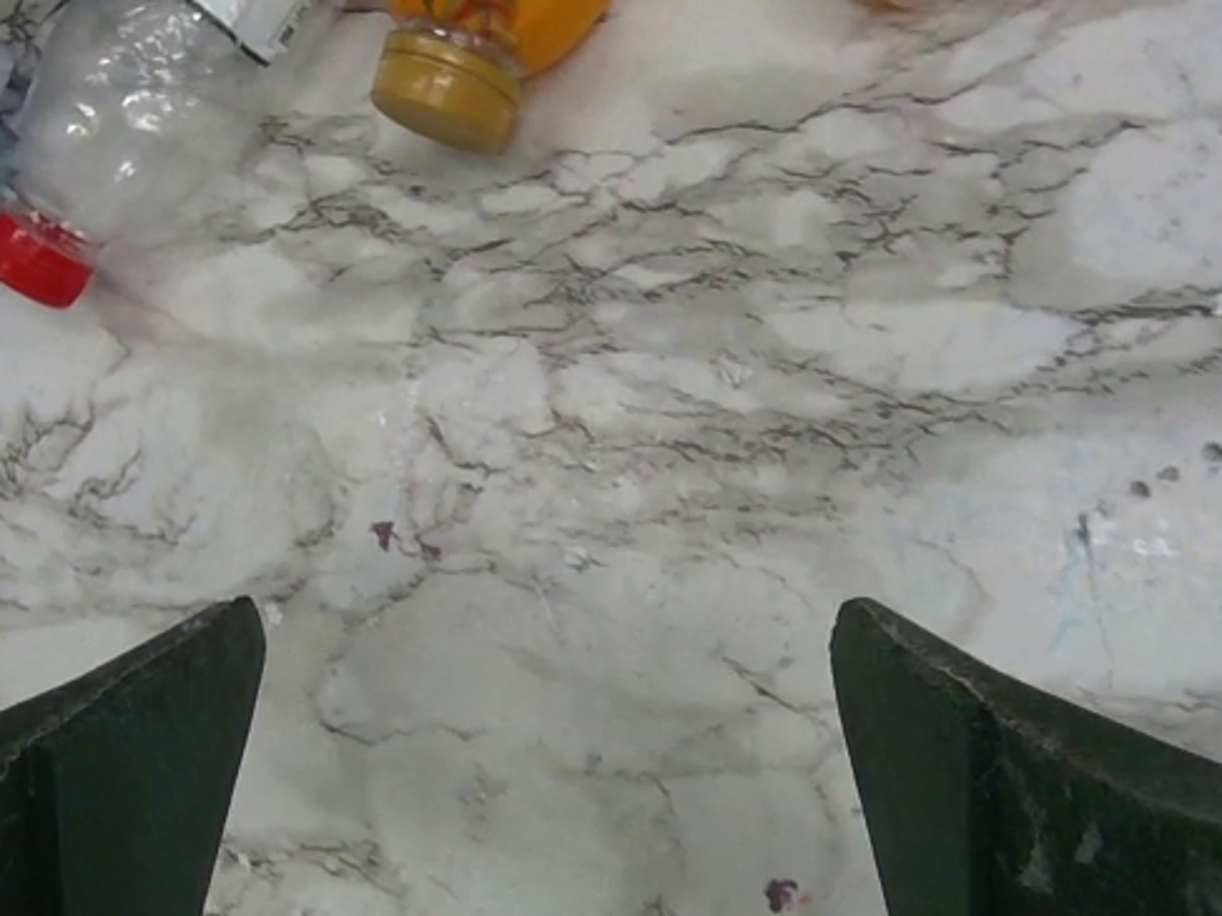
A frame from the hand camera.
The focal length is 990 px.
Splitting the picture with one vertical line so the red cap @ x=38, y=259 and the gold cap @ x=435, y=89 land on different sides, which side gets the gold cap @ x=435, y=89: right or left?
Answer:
right
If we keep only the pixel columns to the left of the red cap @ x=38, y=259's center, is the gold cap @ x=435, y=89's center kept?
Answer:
no
